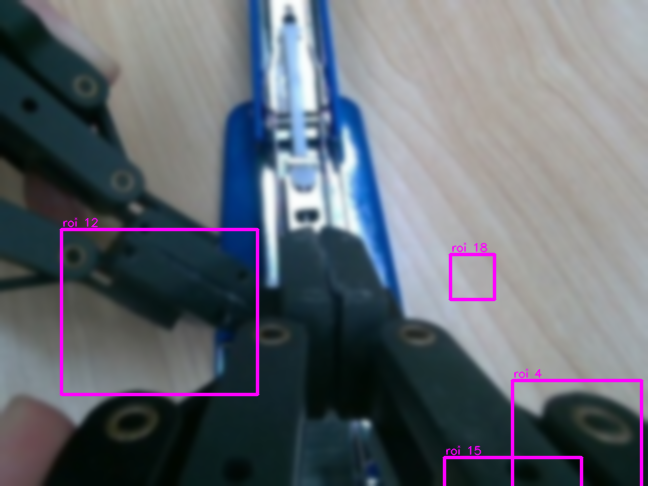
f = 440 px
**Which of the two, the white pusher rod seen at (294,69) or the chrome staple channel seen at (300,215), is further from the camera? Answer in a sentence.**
The farther one is the white pusher rod.

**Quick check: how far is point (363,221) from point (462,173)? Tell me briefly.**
Around 0.046 m.

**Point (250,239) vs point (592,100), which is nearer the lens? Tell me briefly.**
Point (250,239), by the look of it.

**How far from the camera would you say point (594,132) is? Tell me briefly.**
Looks like 0.173 m.

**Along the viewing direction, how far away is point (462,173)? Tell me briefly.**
Around 0.163 m.

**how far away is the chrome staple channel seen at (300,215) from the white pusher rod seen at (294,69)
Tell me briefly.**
Roughly 0.056 m.

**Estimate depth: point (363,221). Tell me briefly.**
0.143 m.

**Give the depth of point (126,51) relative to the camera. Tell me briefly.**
Somewhere near 0.172 m.

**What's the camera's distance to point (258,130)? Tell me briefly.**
Maybe 0.127 m.

